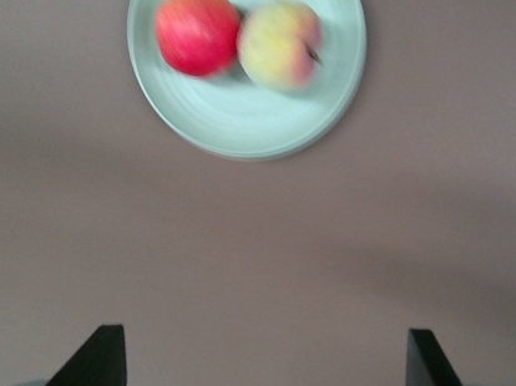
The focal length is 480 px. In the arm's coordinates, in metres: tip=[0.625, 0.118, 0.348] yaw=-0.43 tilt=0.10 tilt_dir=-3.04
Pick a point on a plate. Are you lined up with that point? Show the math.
Plate: pixel (274, 117)
Spot straight below the gripper: (318, 166)
Gap right in the image ≈ -0.043 m
Gap up in the image ≈ 0.052 m
Image right, in the arm's axes = (cos(yaw), sin(yaw)) = (cos(-0.43), sin(-0.43)) = (0.909, -0.417)
Image up, in the arm's axes = (-sin(yaw), cos(yaw)) = (0.417, 0.909)
Move = gap right × image right + gap up × image up = -0.043 × (0.909, -0.417) + 0.052 × (0.417, 0.909) = (-0.017, 0.065) m
New position = tip + move = (0.625, 0.118) + (-0.017, 0.065) = (0.608, 0.183) m
Length of the move = √((-0.017)² + 0.065²) = 0.067 m
Lined up (within 0.02 m)? 0.067 ≥ 0.02, so no
